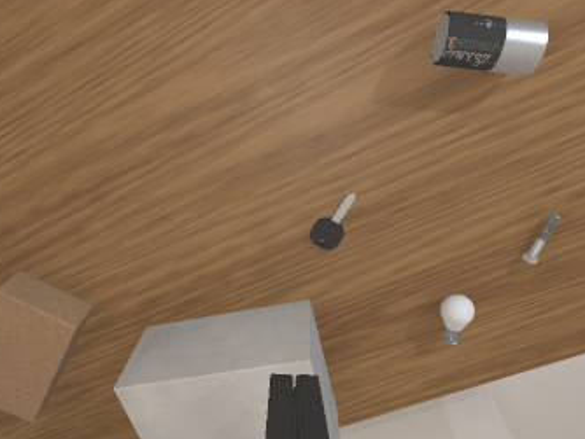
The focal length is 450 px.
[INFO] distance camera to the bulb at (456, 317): 12.0 inches.
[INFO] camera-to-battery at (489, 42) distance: 9.3 inches.
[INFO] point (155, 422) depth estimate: 11.3 inches.
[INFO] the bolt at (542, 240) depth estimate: 11.7 inches.
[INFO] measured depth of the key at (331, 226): 11.9 inches.
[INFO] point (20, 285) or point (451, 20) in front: Point (451, 20).
